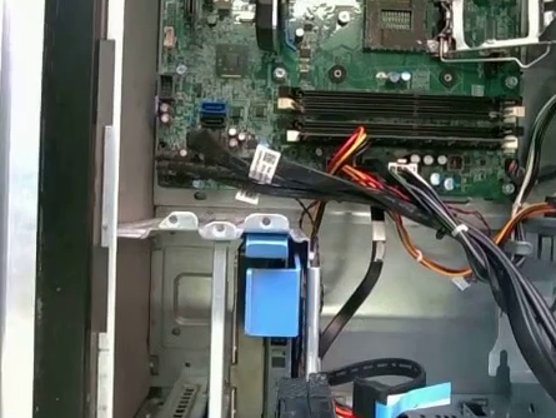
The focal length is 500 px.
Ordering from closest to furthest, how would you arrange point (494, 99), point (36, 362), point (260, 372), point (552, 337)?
1. point (36, 362)
2. point (260, 372)
3. point (552, 337)
4. point (494, 99)

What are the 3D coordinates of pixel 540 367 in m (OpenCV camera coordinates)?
(0.120, 0.072, 0.228)

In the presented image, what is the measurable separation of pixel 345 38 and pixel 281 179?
0.419 feet

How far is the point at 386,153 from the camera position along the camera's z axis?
1.081ft

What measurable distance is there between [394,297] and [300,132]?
0.135m

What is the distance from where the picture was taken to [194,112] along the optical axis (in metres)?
0.329

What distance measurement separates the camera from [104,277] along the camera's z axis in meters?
0.182

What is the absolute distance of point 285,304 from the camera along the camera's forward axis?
0.638 ft

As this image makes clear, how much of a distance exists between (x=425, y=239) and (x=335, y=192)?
0.115 m

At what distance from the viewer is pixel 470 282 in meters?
0.347

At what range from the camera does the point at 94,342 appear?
18.1 centimetres

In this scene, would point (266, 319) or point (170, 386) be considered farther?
point (170, 386)

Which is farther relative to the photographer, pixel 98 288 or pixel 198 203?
pixel 198 203

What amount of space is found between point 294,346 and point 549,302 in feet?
0.577

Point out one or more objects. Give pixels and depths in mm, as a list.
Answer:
- light-blue plug (412, 399): 175 mm
- blue caddy (270, 294): 194 mm

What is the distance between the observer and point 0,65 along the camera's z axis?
1.131 feet

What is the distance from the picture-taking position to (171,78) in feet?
1.061

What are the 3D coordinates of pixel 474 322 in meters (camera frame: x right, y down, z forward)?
(0.139, 0.080, 0.354)
